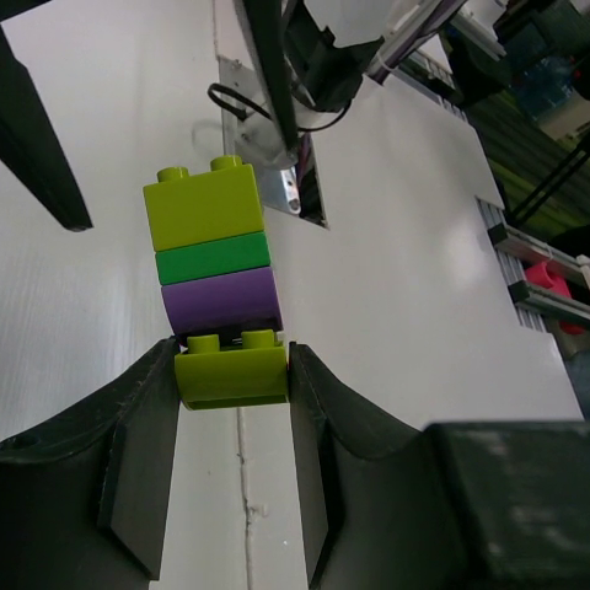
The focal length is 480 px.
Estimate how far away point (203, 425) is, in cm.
35.0
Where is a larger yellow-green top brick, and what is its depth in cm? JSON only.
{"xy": [203, 207], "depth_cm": 13.3}
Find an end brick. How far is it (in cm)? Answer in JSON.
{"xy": [231, 379], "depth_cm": 13.6}
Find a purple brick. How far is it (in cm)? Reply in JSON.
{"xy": [221, 302], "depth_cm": 13.6}
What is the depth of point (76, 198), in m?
0.159
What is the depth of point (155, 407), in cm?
10.7
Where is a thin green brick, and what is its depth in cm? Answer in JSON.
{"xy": [213, 259], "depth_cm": 13.3}
